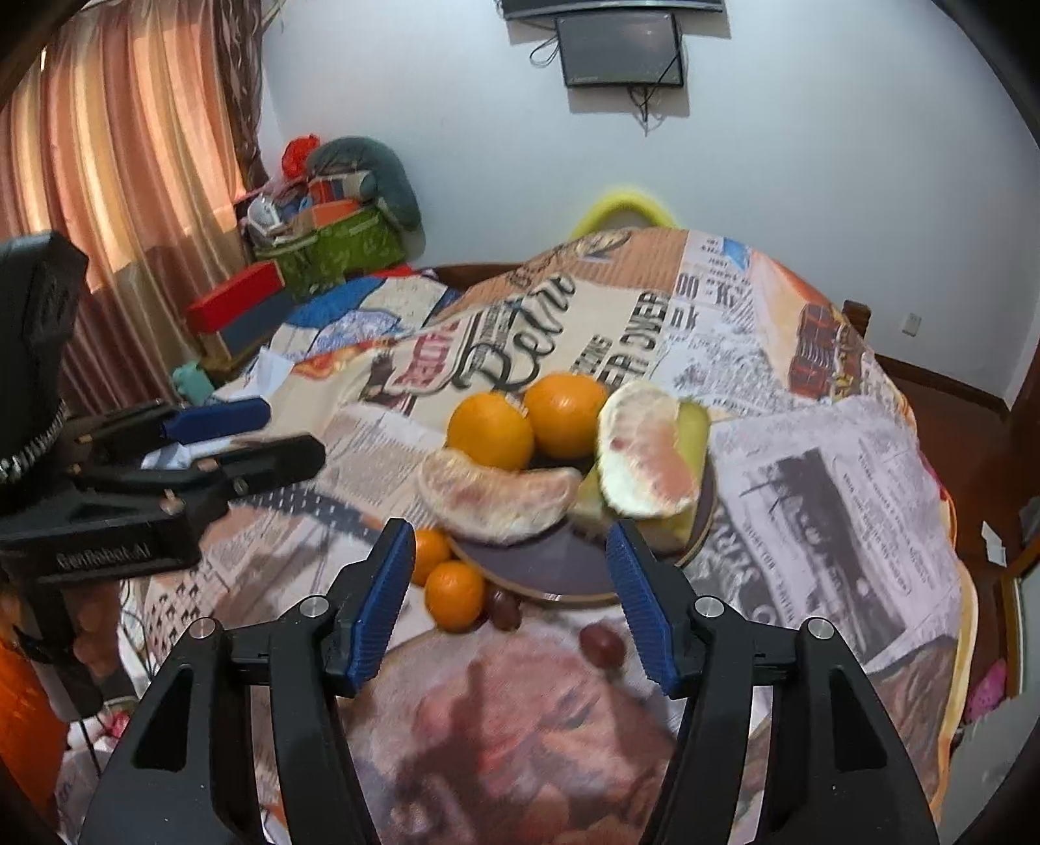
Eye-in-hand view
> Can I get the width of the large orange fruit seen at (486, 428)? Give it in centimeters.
5.9 centimeters
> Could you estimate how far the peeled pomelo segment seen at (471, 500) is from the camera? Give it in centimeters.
23.5 centimeters
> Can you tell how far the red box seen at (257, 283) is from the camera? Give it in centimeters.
92.2 centimeters
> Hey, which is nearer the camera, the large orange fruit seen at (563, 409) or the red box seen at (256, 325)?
the large orange fruit
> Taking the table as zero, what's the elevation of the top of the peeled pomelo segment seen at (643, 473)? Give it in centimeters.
5.6 centimeters
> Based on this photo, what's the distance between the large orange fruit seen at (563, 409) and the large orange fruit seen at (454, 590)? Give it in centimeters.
13.5 centimeters
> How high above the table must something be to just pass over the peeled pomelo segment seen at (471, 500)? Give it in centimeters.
4.5 centimeters
